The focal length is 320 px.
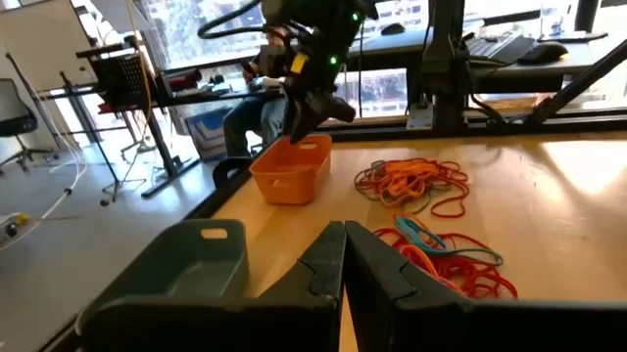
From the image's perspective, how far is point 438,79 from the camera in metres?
0.568

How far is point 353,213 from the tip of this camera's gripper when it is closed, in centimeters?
32.6

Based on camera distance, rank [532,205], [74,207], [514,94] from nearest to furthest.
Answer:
1. [532,205]
2. [514,94]
3. [74,207]

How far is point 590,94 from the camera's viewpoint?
0.541 m

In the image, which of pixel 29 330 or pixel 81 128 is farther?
pixel 81 128

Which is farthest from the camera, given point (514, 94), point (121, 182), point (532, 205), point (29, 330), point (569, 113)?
point (121, 182)

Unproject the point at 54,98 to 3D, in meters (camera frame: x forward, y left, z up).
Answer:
(3.196, 2.670, 0.824)

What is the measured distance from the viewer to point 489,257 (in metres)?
0.317

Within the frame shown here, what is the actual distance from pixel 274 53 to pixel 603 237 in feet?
1.378

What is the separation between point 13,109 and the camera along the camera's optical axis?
3.470 m

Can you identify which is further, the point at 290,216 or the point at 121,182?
the point at 121,182

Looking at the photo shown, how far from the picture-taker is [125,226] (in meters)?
2.171

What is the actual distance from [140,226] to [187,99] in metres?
0.923

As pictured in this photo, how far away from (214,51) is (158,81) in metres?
1.413

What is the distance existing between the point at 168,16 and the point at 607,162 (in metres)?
3.856

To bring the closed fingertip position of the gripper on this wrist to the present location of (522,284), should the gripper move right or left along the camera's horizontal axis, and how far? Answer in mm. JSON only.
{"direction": "right", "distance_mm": 176}

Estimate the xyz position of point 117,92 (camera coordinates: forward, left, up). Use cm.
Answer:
(216.5, 137.2, 59.8)

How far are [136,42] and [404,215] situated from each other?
225.3 centimetres

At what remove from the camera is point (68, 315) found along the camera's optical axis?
4.879 ft

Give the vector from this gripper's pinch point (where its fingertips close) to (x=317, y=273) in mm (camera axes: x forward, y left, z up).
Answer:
(-43, 10, -1)

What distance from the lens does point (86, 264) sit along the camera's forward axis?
1838mm

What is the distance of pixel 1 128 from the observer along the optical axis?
335.9 centimetres

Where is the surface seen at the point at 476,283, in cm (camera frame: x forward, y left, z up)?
(28.7, -14.6, -9.5)

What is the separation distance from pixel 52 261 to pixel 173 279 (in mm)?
2198

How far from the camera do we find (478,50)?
82.9 cm

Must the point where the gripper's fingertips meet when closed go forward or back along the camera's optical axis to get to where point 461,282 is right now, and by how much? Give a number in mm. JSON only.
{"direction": "forward", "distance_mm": 181}

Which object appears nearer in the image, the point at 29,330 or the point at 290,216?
the point at 290,216
